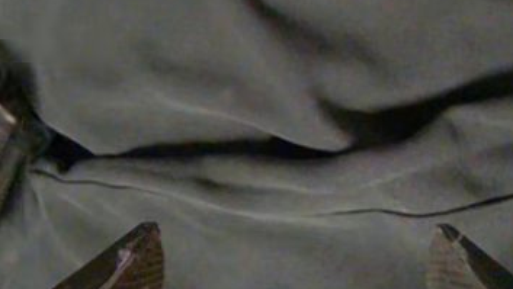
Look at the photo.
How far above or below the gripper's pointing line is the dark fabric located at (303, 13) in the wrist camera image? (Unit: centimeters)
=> 2.2 centimeters up
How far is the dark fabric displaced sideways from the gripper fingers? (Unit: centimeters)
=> 0.2 centimeters right
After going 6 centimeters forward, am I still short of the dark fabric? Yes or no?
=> Yes
